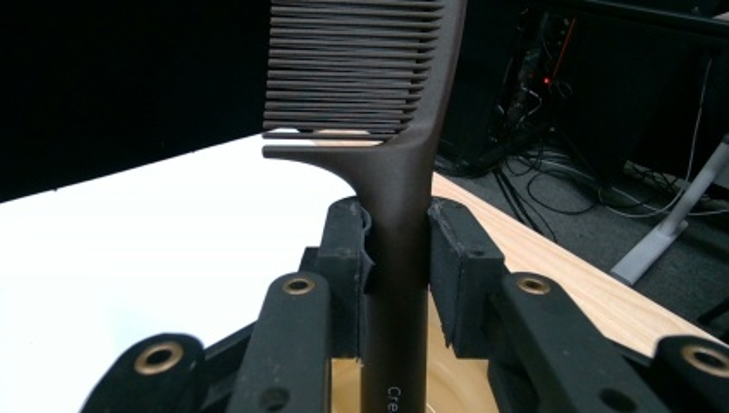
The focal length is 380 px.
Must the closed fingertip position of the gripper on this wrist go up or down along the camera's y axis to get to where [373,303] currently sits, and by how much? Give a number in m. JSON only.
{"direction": "down", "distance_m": 0.019}

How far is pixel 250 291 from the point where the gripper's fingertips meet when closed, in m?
0.18

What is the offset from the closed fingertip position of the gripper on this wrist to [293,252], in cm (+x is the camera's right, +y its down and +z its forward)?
(-6.4, 3.0, 18.2)

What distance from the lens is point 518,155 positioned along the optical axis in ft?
5.87

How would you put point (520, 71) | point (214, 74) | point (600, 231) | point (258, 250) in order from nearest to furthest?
1. point (258, 250)
2. point (214, 74)
3. point (600, 231)
4. point (520, 71)

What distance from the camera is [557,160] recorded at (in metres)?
1.77

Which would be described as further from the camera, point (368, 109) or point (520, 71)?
point (520, 71)

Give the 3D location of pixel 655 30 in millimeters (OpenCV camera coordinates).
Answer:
(555, -334, 705)

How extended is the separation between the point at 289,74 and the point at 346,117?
0.058ft

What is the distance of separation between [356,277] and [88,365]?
0.22m

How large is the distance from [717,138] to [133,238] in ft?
5.51

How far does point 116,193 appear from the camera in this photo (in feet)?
1.12

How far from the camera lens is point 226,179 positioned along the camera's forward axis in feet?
1.21

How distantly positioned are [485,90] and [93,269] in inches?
56.22

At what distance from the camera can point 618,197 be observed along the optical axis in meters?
1.52

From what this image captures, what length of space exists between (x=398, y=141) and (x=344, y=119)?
0.048 feet

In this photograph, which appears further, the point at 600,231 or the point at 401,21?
the point at 600,231

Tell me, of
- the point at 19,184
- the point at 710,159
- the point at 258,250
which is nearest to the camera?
the point at 258,250

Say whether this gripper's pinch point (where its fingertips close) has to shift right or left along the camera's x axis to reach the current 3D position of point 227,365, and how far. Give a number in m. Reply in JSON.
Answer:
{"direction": "left", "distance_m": 0.033}

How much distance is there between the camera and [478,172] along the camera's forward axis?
5.297 ft

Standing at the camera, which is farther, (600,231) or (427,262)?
(600,231)

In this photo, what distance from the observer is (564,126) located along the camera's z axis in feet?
5.44

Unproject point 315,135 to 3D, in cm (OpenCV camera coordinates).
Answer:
(-1.2, -1.8, 9.5)

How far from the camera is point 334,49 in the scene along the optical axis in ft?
0.30

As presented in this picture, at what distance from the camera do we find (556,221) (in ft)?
4.64

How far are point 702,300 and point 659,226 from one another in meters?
0.31

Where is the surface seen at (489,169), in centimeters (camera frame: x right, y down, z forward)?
(55.2, -16.0, 164.8)
